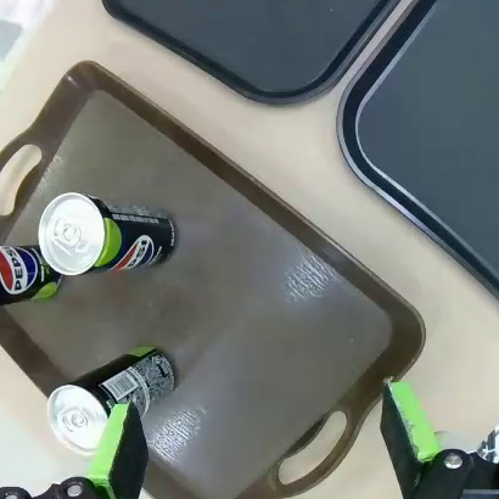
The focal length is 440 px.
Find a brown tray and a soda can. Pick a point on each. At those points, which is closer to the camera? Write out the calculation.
Brown tray: at (281, 334), depth ≈ 35.5 cm
Soda can: at (89, 234), depth ≈ 26.1 cm
Compare the depths: 26.1 < 35.5
Closer: soda can
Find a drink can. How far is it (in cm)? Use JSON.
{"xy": [138, 379], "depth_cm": 32.0}
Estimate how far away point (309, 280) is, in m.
0.345
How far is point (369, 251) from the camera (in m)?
0.331
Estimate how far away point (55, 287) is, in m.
0.403
